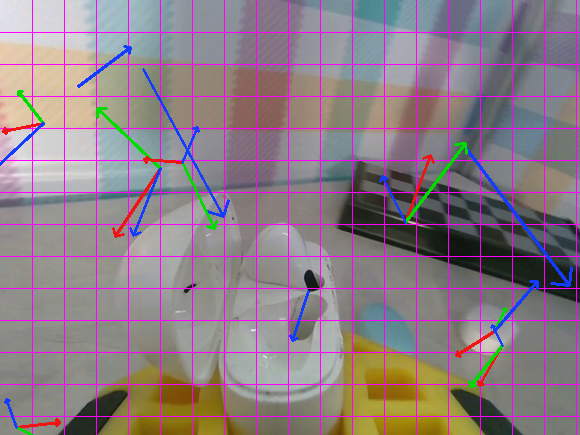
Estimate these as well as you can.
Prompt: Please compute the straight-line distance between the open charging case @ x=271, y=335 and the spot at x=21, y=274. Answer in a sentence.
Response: The distance is about 351 mm.

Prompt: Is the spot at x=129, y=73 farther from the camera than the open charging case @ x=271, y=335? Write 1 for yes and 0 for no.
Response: 1

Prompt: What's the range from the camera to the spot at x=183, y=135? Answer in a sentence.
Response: It's roughly 489 mm from the lens.

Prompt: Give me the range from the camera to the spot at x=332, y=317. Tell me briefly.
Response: Roughly 63 mm.

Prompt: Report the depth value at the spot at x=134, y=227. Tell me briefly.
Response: 409 mm from the camera.

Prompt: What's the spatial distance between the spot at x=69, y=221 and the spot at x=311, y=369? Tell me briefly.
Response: Estimated: 422 mm.

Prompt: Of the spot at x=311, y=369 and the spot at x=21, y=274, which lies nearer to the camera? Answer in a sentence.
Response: That's the spot at x=311, y=369.

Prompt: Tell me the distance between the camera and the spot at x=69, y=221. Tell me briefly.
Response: Somewhere near 396 mm.

